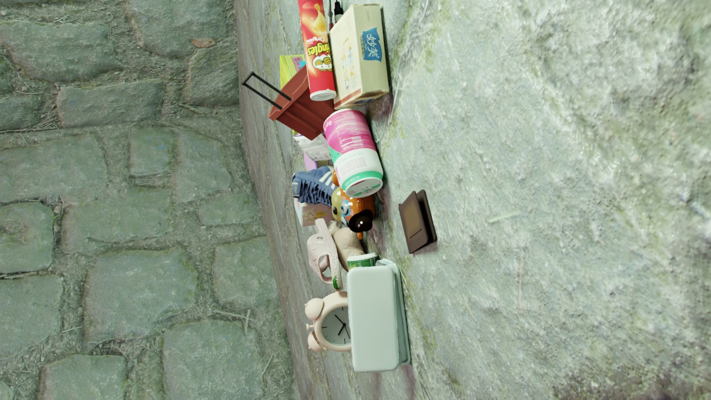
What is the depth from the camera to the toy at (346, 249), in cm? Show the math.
Opposite edges: (330, 221), (348, 271)
True size parallel to the image plane ≈ 12.8 cm
Size in pixels = √((348 - 330)² + (271 - 221)²) = 53 px
Focal length ≈ 510 px
Distance = focal length · true size / size in pixels = 510 · 12.8 / 53 = 123.2 cm
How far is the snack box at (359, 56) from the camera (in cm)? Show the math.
Opposite edges: (353, 4), (363, 104)
True size parallel to the image plane ≈ 18.8 cm
Size in pixels = √((363 - 353)² + (104 - 4)²) = 100 px
Distance = focal length · true size / size in pixels = 510 · 18.8 / 100 = 95.9 cm
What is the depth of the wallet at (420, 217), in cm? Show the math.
Opposite edges: (412, 191), (426, 246)
True size parallel to the image plane ≈ 9.5 cm
Size in pixels = √((426 - 412)² + (246 - 191)²) = 57 px
Distance = focal length · true size / size in pixels = 510 · 9.5 / 57 = 85.0 cm
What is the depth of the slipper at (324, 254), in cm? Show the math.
Opposite edges: (320, 218), (336, 291)
True size parallel to the image plane ≈ 17.5 cm
Size in pixels = √((336 - 320)² + (291 - 218)²) = 75 px
Distance = focal length · true size / size in pixels = 510 · 17.5 / 75 = 119.0 cm
